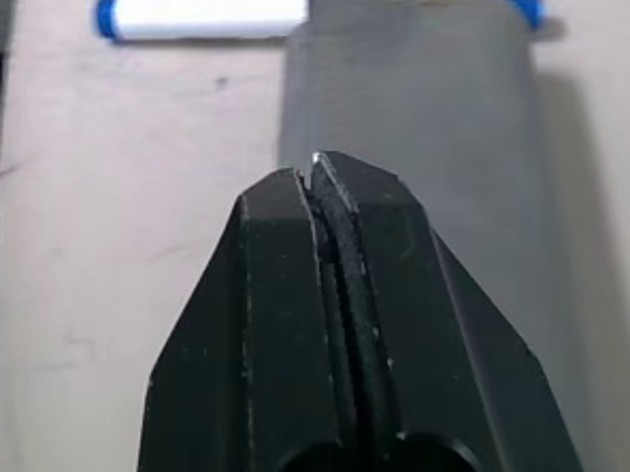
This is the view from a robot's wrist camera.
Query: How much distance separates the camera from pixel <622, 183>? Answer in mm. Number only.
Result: 203
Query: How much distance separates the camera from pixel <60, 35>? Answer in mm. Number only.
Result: 258
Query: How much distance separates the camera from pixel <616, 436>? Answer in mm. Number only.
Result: 175
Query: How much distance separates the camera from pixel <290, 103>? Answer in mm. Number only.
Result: 200
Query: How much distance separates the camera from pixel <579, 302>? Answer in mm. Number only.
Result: 190
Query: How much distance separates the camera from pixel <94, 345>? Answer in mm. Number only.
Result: 204
